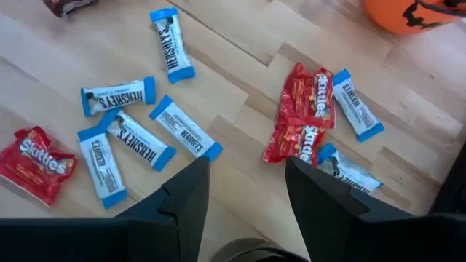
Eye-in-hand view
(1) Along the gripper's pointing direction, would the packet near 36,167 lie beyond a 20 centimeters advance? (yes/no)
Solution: No
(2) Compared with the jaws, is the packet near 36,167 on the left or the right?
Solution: Left
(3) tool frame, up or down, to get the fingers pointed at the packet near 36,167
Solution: Down
